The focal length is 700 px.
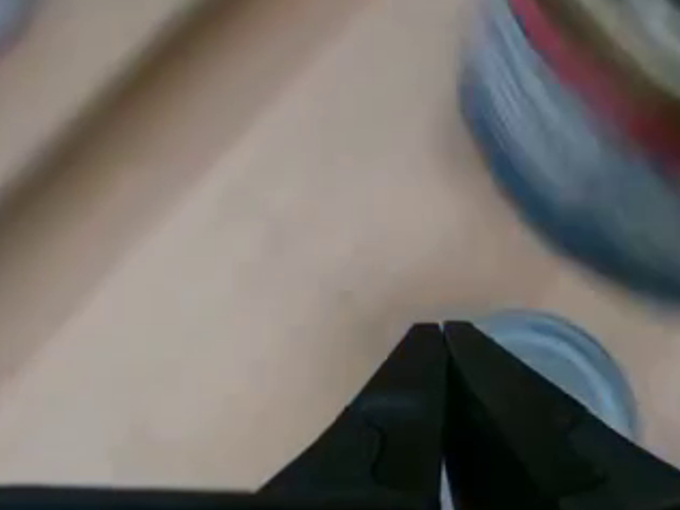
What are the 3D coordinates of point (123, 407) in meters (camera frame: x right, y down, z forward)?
(-0.078, 0.055, 0.256)

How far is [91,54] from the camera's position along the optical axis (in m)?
0.236

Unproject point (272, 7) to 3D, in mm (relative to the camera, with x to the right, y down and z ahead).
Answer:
(-29, -107, 299)

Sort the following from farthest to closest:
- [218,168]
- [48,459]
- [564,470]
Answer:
[218,168], [48,459], [564,470]

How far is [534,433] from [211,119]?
0.238 m

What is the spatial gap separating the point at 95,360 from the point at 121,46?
113 millimetres

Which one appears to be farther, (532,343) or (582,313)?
(582,313)

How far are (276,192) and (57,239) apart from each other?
0.279 ft

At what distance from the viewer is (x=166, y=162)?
0.277 metres

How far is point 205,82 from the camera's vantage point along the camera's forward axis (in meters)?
0.287

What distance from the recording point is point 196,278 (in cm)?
27.0

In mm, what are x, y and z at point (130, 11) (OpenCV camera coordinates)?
(-73, -85, 241)

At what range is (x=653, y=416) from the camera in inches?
11.35

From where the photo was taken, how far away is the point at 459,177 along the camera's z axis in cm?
29.7

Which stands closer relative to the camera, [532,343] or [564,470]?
[564,470]

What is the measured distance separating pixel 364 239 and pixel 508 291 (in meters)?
0.064

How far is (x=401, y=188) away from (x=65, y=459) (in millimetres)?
164

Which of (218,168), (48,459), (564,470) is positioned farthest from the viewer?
(218,168)

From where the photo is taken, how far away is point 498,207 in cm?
29.7

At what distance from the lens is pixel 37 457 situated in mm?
248

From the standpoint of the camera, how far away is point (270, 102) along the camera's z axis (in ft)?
0.950

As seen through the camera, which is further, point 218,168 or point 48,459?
point 218,168

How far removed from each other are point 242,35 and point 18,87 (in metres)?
0.099
